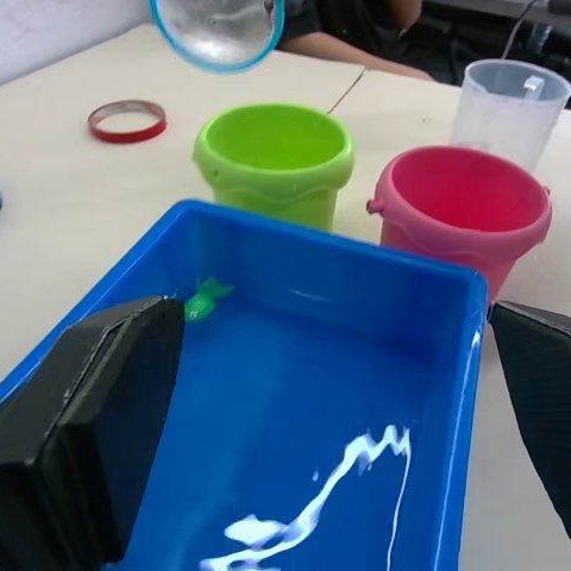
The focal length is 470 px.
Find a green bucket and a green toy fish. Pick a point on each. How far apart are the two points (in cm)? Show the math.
Green bucket: pixel (269, 177), depth ≈ 31.0 cm
Green toy fish: pixel (200, 306), depth ≈ 30.7 cm
Offset in the image plane ≈ 9.6 cm
Depth offset = 31.0 - 30.7 = 0.3 cm
Distance = sqrt(offset in the image plane^2 + depth offset^2) = sqrt(9.6^2 + 0.3^2) = 9.6 cm
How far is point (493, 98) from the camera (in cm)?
42.0
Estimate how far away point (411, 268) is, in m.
0.266
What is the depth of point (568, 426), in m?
0.071
